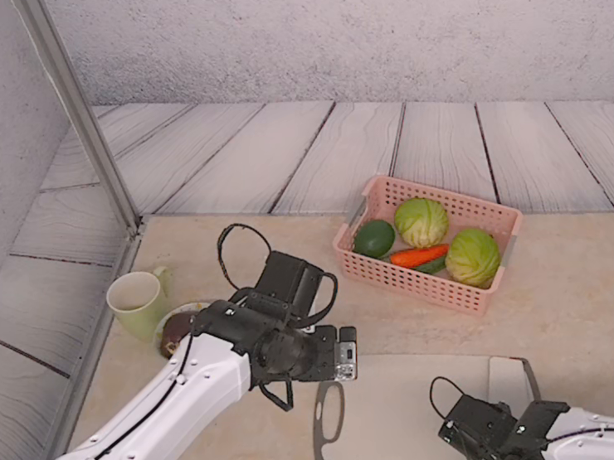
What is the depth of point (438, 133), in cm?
112.5
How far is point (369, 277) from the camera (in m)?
1.105
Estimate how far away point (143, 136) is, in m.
1.129
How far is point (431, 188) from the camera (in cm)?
119.5
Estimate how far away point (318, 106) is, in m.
1.087
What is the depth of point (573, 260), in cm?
116.9
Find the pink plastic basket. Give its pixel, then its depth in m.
(383, 196), 1.221 m
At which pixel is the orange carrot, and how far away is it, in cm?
(408, 259), 112.9 cm
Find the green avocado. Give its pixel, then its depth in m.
(373, 237), 1.144 m
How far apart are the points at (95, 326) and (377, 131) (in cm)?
61.8
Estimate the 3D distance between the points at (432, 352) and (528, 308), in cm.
19.3
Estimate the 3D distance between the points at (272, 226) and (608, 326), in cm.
65.4
